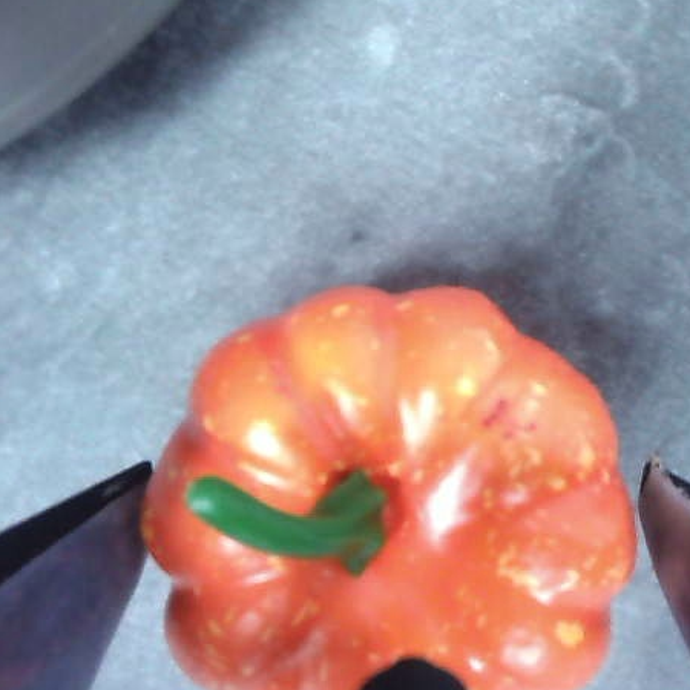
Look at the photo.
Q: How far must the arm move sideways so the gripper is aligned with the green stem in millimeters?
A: From here, 14 mm to the left.
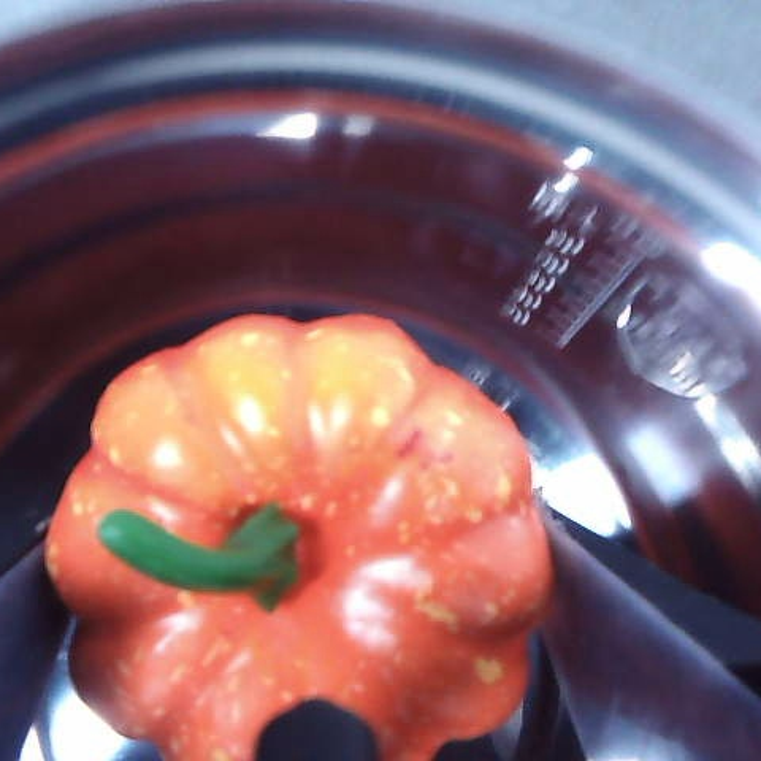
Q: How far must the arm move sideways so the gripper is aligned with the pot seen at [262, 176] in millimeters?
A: From here, 10 mm to the left.
